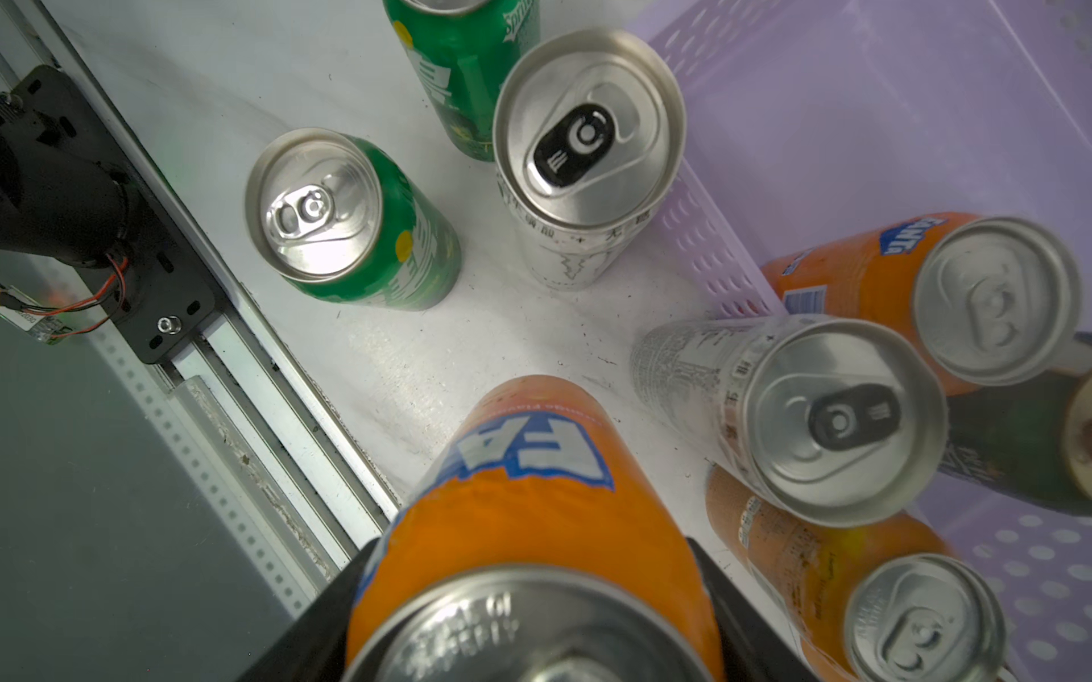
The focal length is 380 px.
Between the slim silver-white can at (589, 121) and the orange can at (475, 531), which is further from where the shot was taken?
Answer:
The slim silver-white can is the farther one.
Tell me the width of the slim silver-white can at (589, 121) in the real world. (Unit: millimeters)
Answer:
Around 57mm across.
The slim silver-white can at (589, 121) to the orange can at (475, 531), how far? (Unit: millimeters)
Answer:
Close to 105mm.
